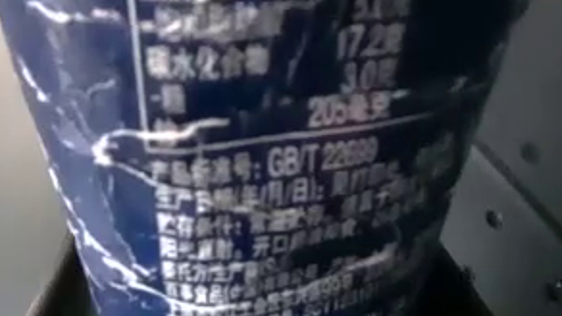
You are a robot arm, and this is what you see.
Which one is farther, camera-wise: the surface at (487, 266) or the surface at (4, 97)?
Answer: The surface at (4, 97)
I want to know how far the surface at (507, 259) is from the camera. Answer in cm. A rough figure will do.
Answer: 19 cm
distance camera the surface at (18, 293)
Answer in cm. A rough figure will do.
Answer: 20 cm
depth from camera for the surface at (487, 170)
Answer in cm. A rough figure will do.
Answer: 19 cm
